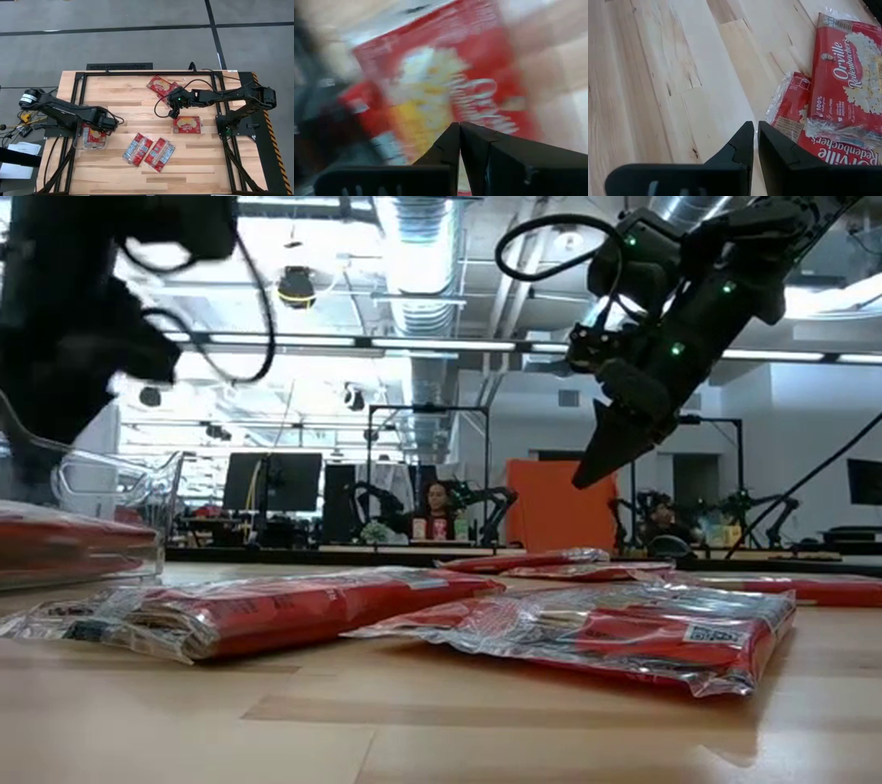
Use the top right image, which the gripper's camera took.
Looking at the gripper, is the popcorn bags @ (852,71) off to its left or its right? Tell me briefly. The answer is right.
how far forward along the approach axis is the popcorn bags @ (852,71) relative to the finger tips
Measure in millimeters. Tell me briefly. Close to 108 mm.
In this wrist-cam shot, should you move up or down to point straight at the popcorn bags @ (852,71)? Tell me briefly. Shift up, then it points at the popcorn bags @ (852,71).
